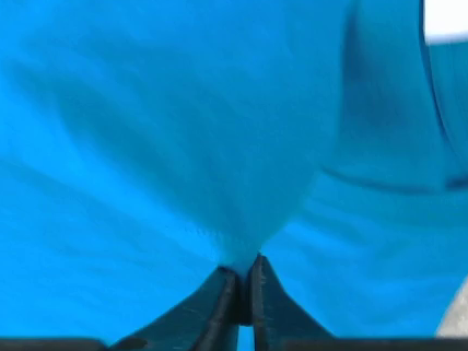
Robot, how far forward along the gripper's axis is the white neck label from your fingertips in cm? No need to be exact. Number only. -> 10
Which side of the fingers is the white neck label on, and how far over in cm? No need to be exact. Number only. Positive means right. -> +9
